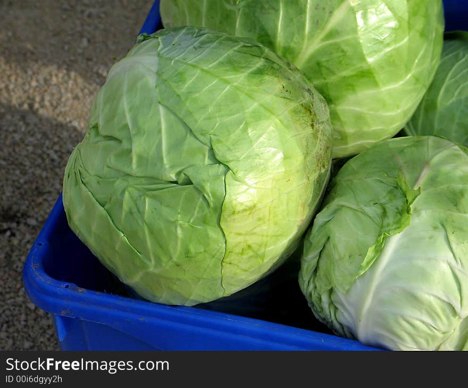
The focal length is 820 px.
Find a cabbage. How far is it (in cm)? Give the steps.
Position in the image: (199, 166)
Edges: (126, 283), (267, 49)
Apparent size = sqrt((267 - 126)^2 + (283 - 49)^2) = 273 px
Actual size ≈ 19.5 cm
Distance = focal length * actual size / apparent size = 820 * 19.5 / 273 = 58.6 cm
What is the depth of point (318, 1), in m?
0.62
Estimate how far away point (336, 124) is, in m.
0.67
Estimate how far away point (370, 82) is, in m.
0.65
